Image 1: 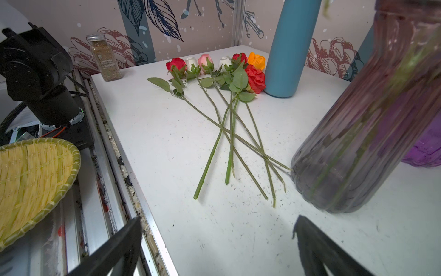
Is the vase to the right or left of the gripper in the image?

right

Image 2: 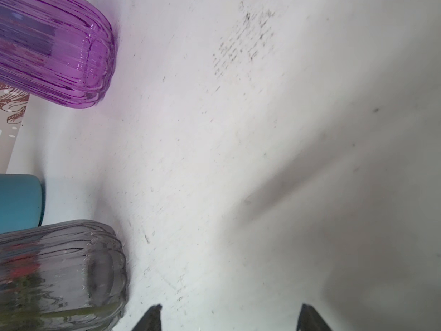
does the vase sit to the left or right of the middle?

left

